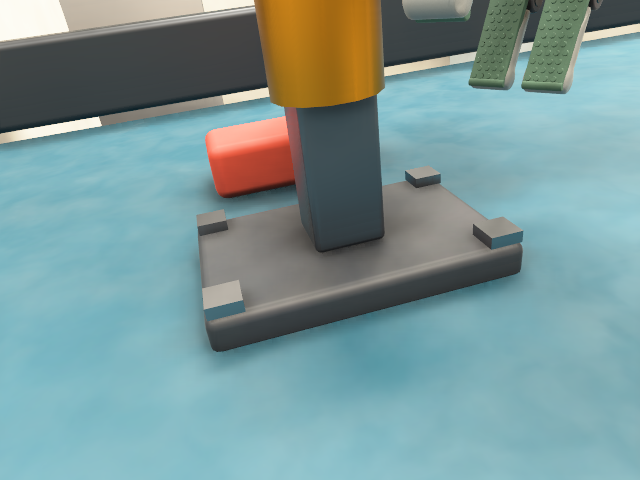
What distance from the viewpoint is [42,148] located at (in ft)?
1.767

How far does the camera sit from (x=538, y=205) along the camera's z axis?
0.283 m

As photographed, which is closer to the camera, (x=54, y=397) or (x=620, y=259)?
(x=54, y=397)

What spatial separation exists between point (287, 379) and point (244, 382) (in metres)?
0.017

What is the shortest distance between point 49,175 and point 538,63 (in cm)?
42.1

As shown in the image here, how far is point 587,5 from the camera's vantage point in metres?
0.228

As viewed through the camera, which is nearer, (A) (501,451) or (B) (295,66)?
(A) (501,451)

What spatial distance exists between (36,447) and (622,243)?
0.272 meters

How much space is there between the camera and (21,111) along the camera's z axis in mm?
573

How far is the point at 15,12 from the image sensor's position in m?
1.258

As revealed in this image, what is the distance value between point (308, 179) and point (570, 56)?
142mm

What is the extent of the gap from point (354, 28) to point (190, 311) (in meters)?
0.147

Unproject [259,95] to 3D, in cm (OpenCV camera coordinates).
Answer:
(-52.4, -125.1, 411.5)

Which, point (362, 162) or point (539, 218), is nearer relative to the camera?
point (362, 162)

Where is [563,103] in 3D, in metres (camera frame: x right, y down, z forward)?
(0.234, -0.131, 0.457)

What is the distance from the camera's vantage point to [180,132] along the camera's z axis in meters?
0.529

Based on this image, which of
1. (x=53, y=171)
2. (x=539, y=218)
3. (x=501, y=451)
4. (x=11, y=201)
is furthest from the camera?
(x=53, y=171)

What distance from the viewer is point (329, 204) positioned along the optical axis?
8.65 inches

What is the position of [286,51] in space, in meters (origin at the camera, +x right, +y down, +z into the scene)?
(-0.013, -0.074, 0.186)

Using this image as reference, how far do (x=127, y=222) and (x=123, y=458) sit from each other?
0.203 meters

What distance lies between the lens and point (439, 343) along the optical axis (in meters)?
0.191

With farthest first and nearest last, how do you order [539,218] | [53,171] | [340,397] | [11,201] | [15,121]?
[15,121]
[53,171]
[11,201]
[539,218]
[340,397]

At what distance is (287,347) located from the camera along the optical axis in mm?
200
